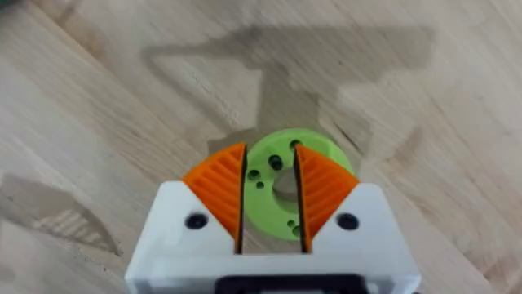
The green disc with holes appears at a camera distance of 0.216m.
